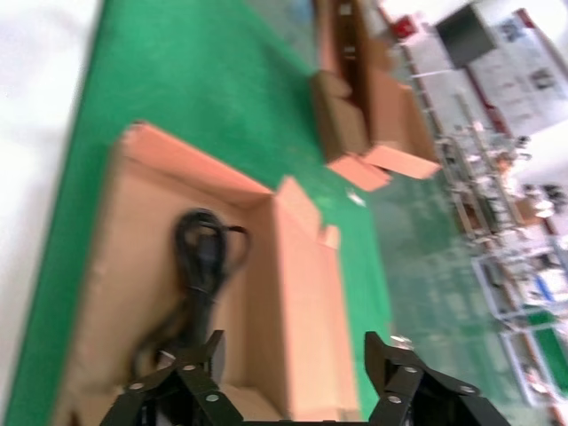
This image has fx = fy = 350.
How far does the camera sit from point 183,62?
47.6 centimetres
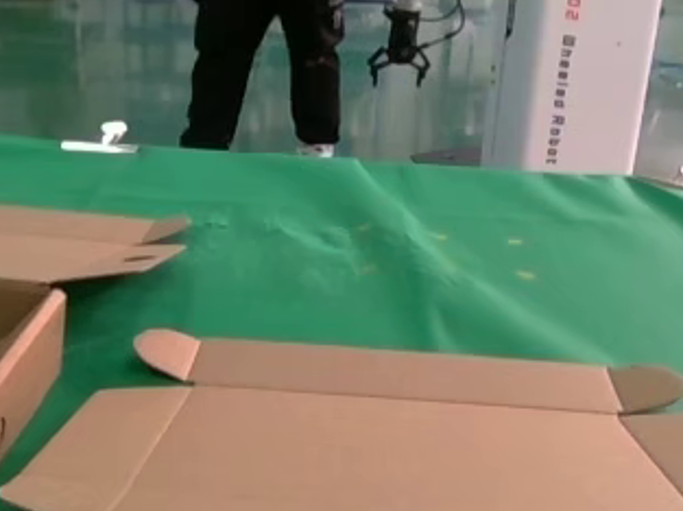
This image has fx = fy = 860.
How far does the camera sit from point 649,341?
52.8 centimetres
